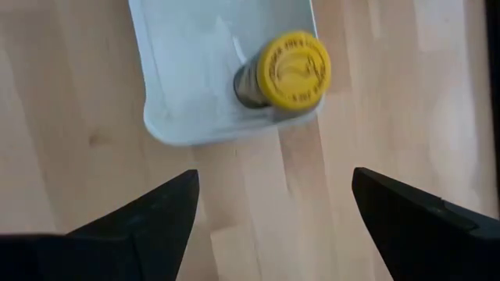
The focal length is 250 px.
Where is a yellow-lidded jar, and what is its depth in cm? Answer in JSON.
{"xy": [282, 80], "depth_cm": 15.7}
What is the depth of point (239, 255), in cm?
28.1
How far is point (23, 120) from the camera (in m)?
0.233
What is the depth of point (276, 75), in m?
0.156
